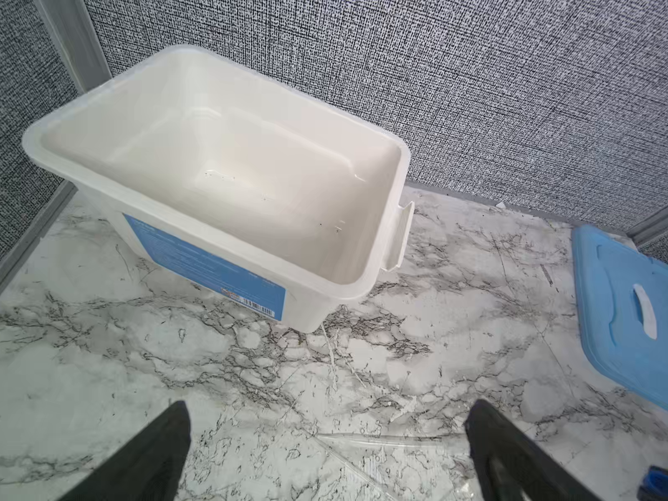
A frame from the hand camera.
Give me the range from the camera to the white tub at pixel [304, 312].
The white tub at pixel [304, 312] sits about 306 mm away.
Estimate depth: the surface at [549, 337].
Somewhere near 471 mm.
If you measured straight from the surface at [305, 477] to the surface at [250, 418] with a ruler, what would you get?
They're about 83 mm apart.
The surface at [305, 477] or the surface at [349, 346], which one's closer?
The surface at [305, 477], it seems.
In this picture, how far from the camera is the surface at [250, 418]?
That's 312 mm.
